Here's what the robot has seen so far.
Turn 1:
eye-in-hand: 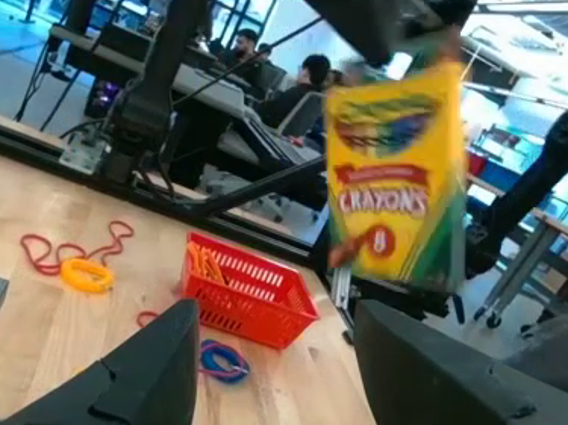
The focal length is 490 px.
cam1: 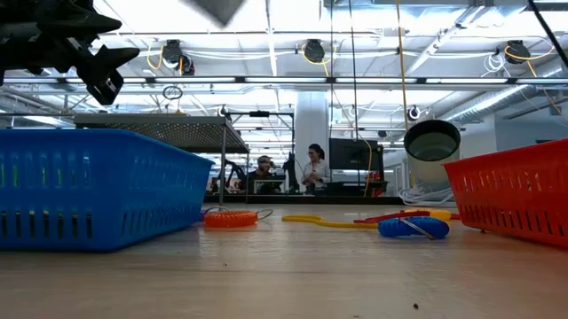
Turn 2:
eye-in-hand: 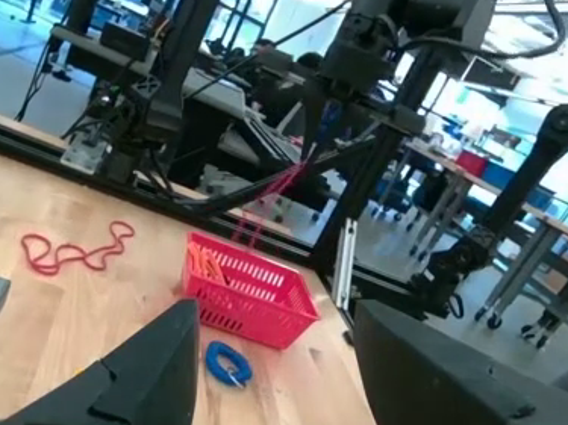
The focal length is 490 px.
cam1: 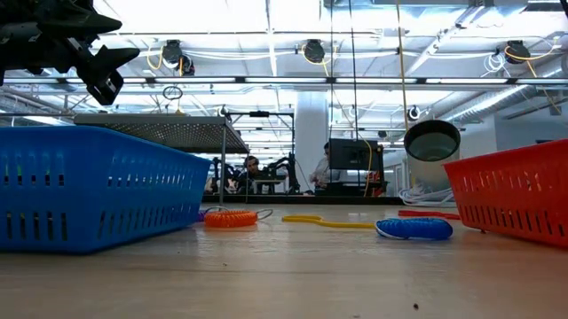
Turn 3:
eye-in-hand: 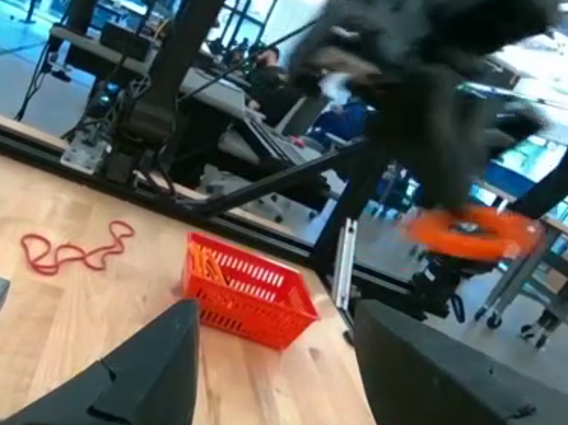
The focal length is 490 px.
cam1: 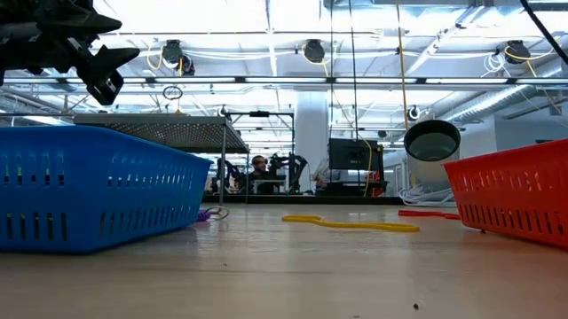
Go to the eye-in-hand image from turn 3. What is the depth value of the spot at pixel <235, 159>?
It's roughly 112.7 cm from the lens.
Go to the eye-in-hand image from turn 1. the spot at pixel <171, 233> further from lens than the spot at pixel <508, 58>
No.
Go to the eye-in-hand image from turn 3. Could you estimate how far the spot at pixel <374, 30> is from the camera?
It's roughly 26.3 cm from the lens.
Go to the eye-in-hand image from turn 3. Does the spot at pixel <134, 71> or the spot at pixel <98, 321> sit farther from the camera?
The spot at pixel <134, 71> is deeper.
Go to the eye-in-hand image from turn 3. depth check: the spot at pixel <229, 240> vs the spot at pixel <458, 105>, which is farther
The spot at pixel <229, 240> is further.
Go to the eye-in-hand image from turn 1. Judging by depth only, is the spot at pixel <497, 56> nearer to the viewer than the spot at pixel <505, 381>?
No.
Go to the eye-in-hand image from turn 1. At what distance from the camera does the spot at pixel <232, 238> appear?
That's 78.1 cm.
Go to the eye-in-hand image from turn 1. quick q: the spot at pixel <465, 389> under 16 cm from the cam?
Yes.
